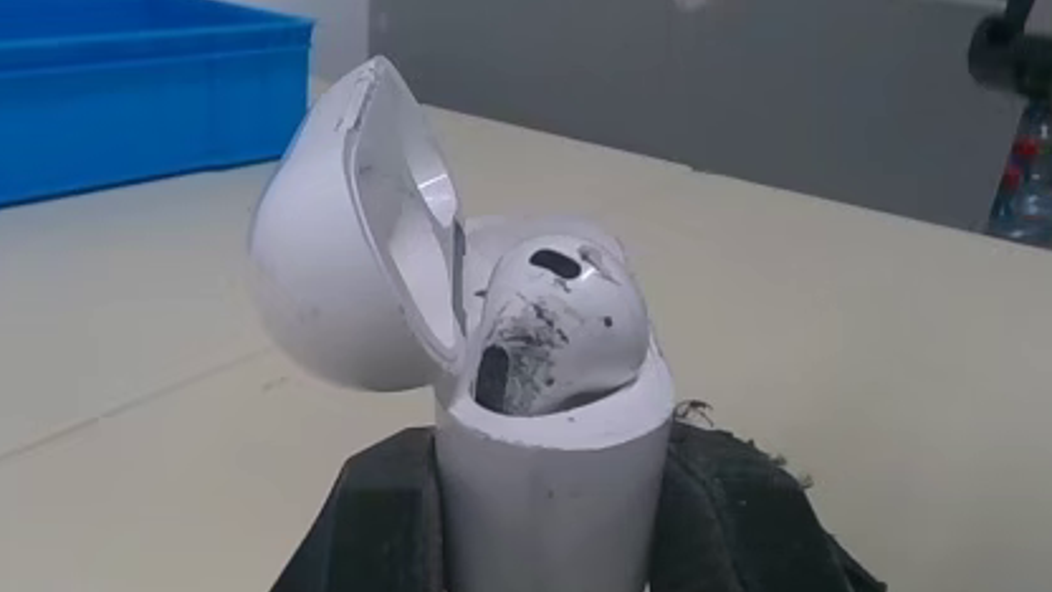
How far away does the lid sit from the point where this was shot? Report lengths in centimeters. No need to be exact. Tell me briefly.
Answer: Close to 7cm.
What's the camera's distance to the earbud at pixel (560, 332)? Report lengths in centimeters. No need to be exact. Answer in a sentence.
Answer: It's about 8cm away.
